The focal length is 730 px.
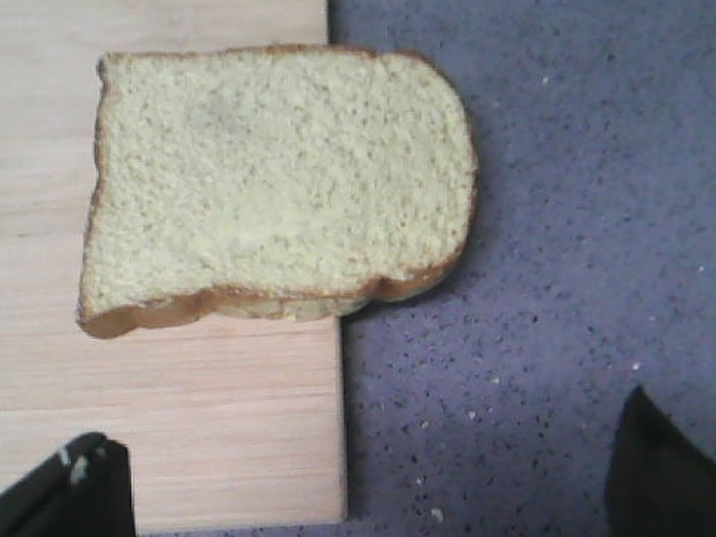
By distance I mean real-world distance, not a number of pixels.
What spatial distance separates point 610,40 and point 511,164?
0.081 metres

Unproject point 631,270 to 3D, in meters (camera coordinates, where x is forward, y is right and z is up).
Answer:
(0.283, 0.105, -0.001)

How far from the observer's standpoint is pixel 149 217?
10.34 inches

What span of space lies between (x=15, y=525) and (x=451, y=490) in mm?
192

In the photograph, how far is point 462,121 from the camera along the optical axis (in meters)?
0.277

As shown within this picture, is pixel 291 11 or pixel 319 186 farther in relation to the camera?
pixel 291 11

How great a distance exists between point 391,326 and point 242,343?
57 millimetres

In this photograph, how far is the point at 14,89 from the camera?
0.307 metres

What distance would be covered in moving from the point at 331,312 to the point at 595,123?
0.144 metres

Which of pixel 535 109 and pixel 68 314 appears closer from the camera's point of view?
pixel 68 314

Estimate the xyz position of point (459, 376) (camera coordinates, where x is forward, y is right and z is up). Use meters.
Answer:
(0.268, 0.038, -0.040)

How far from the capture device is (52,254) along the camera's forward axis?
10.86 inches

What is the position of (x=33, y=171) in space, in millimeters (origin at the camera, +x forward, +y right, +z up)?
(291, -129, 38)

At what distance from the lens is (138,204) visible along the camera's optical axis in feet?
0.870

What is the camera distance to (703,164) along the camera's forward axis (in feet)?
0.992

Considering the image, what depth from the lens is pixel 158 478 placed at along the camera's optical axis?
23.9cm

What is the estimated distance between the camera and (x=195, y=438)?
0.245 metres

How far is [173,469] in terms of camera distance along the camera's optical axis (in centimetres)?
24.0

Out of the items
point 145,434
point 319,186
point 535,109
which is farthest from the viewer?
point 535,109

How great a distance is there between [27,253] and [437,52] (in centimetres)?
19.3

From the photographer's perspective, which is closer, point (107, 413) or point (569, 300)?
point (107, 413)

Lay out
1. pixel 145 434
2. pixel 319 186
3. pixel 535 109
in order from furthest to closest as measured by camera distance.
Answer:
pixel 535 109, pixel 319 186, pixel 145 434

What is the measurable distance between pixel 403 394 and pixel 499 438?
0.122ft
